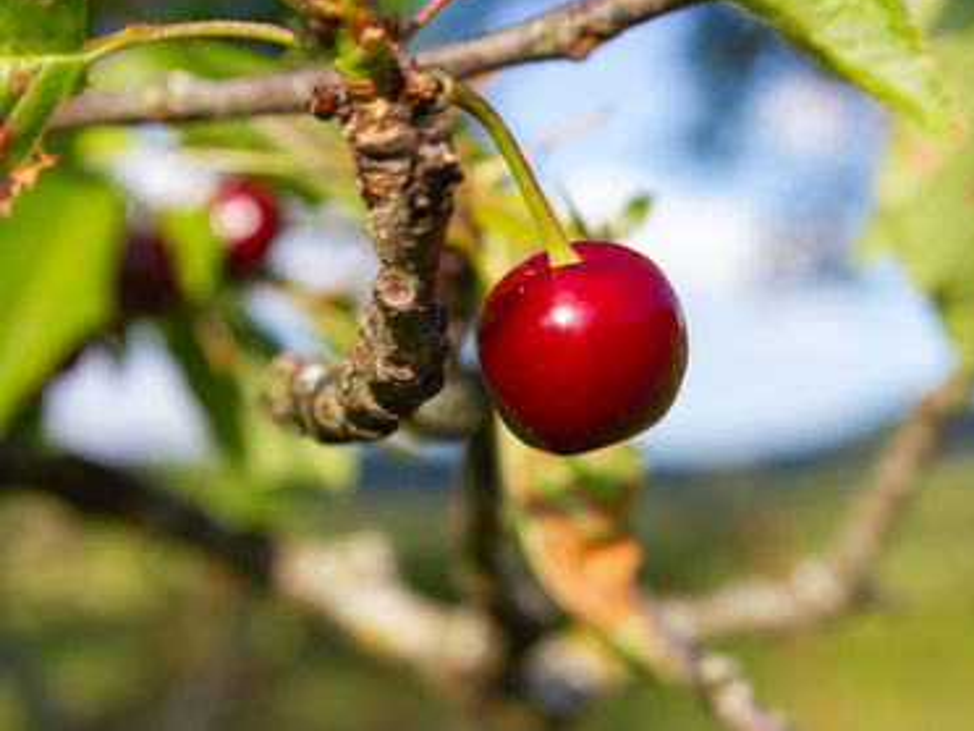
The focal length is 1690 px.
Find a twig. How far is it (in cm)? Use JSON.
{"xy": [454, 56], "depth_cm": 18.7}
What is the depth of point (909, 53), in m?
0.160
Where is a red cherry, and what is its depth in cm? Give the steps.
Pixel: (582, 349)
Edges: (496, 407), (671, 289)
Size in the image = √((671 − 496)² + (407 − 289)²) = 211 px
Actual size ≈ 2.1 cm
Distance from the camera = focal length × actual size / size in the image = 1690 × 2.1 / 211 = 16.8 cm
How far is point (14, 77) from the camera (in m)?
0.169
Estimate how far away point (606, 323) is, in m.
0.166
